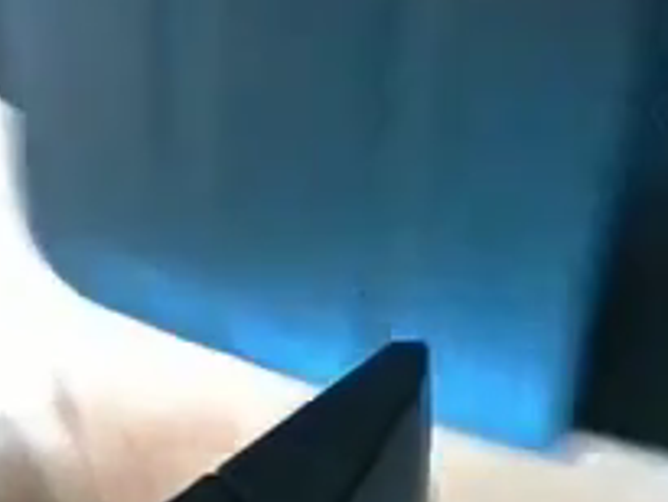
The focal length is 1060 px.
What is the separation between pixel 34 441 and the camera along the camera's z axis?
316 mm

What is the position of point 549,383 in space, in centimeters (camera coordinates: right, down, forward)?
(2.5, 1.5, 12.1)

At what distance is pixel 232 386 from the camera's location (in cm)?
24.4

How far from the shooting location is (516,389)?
0.124 m

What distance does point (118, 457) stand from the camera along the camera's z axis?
0.289 meters

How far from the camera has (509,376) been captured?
0.124m

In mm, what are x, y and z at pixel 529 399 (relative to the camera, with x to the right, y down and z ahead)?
(23, 18, 124)

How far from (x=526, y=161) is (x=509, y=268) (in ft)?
0.042

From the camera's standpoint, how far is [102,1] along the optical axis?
140 millimetres

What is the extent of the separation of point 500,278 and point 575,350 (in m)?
0.012

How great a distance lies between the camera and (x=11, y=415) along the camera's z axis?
0.319 m

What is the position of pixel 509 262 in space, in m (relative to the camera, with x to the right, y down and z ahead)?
(0.020, 0.001, 0.119)

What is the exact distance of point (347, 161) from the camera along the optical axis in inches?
5.02

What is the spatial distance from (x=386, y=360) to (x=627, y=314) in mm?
44

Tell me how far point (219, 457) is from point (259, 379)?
0.103 ft

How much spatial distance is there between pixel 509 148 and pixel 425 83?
0.48 inches

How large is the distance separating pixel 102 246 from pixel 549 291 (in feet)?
0.225

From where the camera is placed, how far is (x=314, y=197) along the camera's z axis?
13.2cm
